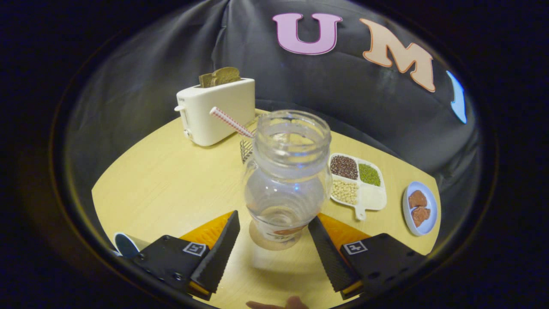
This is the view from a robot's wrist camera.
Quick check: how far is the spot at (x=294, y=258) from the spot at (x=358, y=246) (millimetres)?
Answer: 154 millimetres
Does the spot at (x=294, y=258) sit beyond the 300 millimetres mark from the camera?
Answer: no
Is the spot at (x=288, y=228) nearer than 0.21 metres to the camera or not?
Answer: yes
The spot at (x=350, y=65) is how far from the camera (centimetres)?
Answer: 33 centimetres
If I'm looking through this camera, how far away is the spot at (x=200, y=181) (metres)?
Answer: 0.27 metres
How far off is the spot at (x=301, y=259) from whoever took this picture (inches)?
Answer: 6 inches
